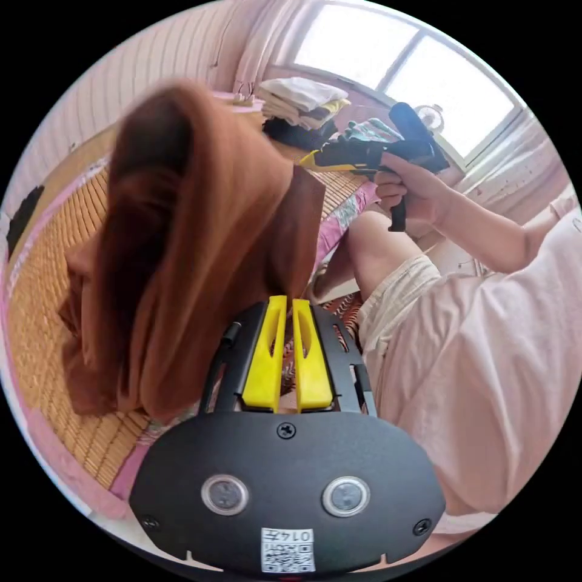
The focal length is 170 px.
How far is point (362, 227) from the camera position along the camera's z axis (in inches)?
13.96

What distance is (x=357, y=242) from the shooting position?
0.35 metres

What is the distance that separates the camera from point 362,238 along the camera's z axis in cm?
34.9

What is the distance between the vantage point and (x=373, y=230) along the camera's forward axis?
1.102 feet
